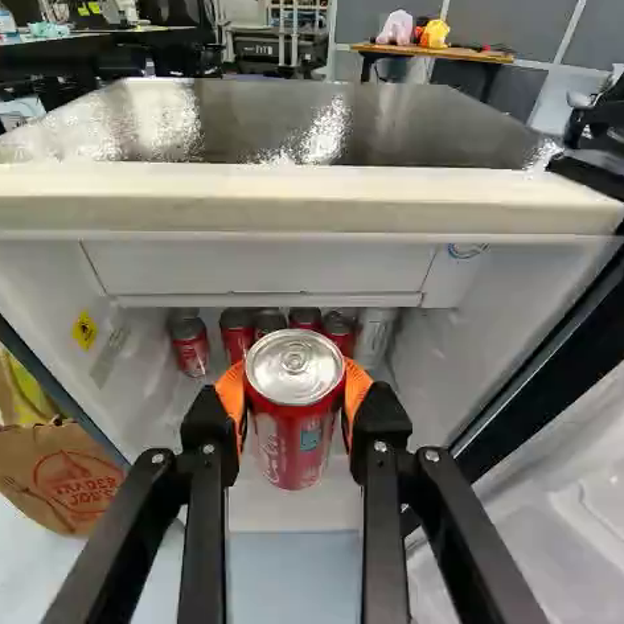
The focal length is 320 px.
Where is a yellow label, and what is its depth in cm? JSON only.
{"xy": [83, 327], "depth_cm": 30.1}
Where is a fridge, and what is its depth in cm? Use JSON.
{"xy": [545, 353], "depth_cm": 25.9}
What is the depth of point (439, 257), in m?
0.307
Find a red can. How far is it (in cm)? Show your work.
Location: (339, 327)
Edge pixels: (326, 314), (353, 343)
Apparent size = sqrt((353 - 326)^2 + (343 - 314)^2) = 40 px
Actual size: about 6.5 cm
Distance = focal length * actual size / apparent size = 320 * 6.5 / 40 = 52.0 cm
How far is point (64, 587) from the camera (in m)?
0.082
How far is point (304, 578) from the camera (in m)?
0.678
